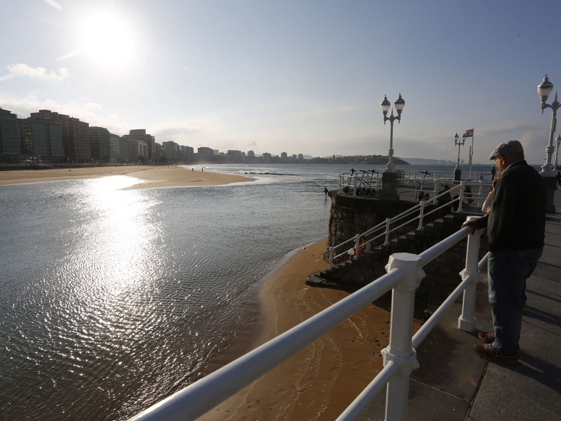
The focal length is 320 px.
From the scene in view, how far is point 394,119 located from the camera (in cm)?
1533

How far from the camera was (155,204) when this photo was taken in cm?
3563

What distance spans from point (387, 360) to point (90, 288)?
13.5 meters

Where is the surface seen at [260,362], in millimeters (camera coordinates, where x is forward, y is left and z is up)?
(958, 59, -454)

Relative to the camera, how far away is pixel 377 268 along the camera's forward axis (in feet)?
34.0

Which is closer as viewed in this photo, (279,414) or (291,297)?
(279,414)

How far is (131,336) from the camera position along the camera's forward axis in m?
9.20

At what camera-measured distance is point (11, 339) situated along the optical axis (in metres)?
9.29

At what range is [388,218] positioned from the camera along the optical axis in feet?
33.8

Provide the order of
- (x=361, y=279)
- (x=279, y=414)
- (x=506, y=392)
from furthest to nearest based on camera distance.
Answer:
(x=361, y=279)
(x=279, y=414)
(x=506, y=392)

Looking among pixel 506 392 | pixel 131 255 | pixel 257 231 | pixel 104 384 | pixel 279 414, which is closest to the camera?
pixel 506 392

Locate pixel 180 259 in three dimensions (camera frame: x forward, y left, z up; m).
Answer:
(15.80, 4.85, -2.41)

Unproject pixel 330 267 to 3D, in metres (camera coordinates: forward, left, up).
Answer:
(11.92, -1.87, -2.13)

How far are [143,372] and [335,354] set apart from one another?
458 centimetres

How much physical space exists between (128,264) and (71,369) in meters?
7.73

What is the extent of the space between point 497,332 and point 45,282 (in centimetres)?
1558

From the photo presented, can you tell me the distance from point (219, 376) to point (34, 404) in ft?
28.4

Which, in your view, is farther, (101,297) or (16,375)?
(101,297)

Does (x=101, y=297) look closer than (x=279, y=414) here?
No

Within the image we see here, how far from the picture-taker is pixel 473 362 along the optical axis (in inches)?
108

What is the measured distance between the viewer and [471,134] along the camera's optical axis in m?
24.2

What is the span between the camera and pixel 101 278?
44.6 feet

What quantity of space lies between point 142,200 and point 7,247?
21.6 metres
